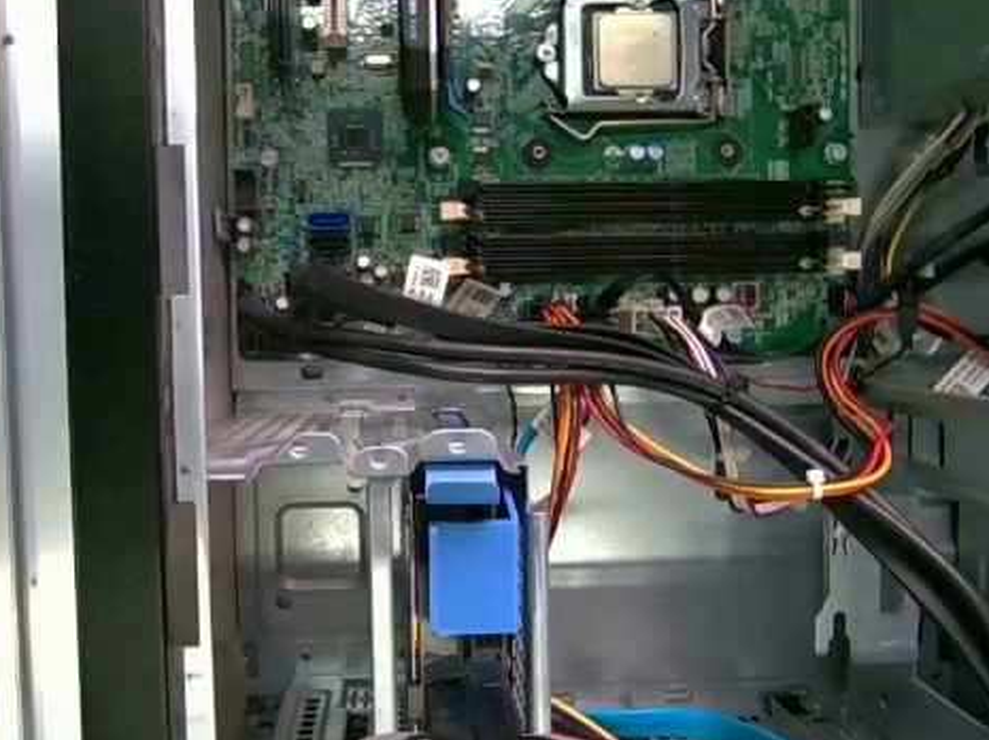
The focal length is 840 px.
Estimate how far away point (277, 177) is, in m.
0.326
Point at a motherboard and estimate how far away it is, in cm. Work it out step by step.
Pixel: (539, 73)
Opposite edges: (230, 97), (849, 97)
Size in the image = 849 - 230 = 619 px
Real size ≈ 24.4 cm
Distance = focal length · real size / size in the image = 840 · 24.4 / 619 = 33.1 cm
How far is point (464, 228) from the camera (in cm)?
32.6
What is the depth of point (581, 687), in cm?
35.4
